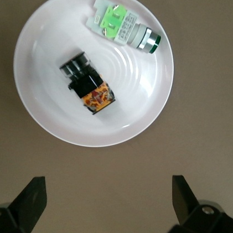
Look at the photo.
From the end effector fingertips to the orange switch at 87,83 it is 4 inches.
